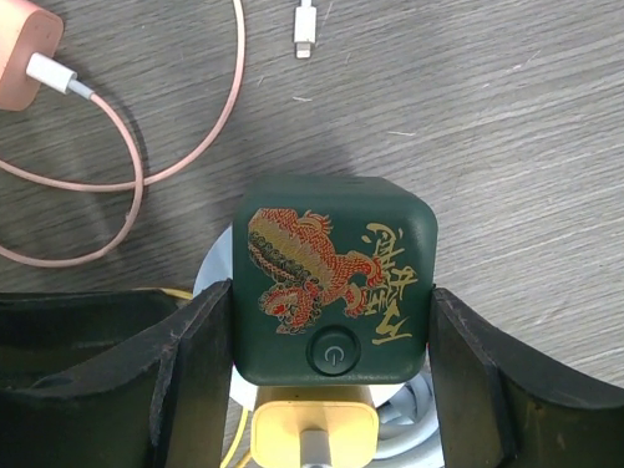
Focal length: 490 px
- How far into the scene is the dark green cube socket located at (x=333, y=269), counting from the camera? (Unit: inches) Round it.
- 5 inches.
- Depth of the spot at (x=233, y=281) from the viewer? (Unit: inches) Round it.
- 5 inches.
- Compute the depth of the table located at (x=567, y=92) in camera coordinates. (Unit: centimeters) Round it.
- 22 centimeters.
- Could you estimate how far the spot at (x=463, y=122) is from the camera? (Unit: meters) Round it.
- 0.22 meters.
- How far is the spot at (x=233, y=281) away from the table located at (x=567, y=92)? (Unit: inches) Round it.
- 7 inches.
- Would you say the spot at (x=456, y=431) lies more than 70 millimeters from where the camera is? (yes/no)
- Yes.
